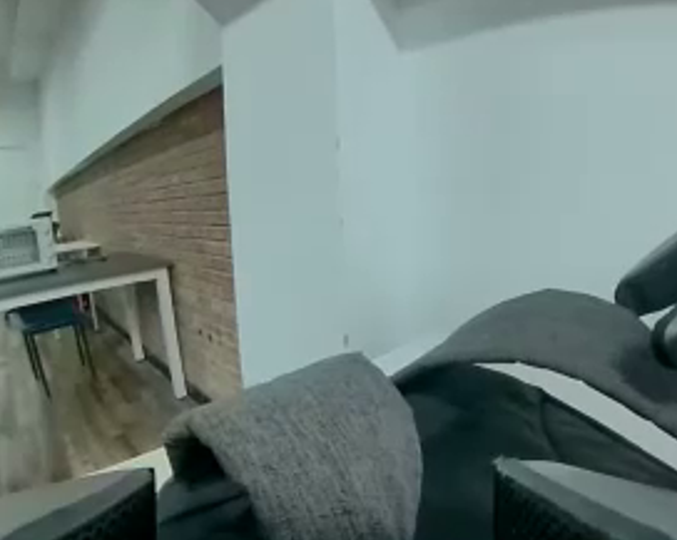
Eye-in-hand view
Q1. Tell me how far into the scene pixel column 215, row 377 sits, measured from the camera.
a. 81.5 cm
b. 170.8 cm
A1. b

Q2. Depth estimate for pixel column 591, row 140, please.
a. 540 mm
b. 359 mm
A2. a

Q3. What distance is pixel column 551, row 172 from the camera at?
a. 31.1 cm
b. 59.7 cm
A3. b

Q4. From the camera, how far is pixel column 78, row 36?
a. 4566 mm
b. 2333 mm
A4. b

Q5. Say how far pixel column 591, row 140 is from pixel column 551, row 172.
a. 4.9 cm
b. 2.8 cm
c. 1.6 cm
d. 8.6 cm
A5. d

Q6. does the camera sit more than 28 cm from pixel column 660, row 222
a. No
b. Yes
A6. b

